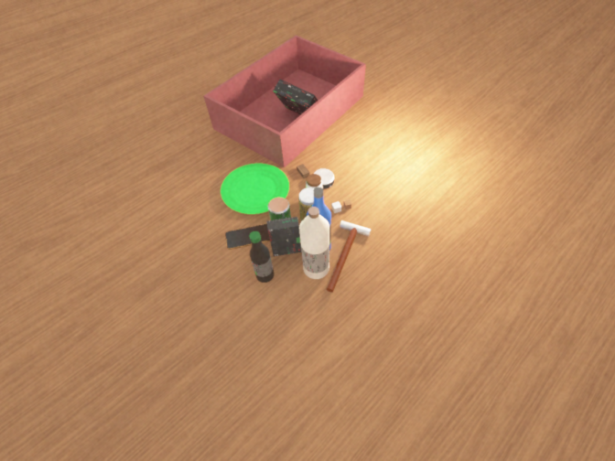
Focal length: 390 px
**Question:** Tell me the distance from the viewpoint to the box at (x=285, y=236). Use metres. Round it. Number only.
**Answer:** 1.3

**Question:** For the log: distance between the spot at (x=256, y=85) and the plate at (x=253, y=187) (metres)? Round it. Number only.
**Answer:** 0.6

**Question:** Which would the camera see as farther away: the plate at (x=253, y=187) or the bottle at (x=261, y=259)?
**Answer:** plate

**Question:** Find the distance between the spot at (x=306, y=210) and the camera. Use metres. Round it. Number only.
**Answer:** 1.4

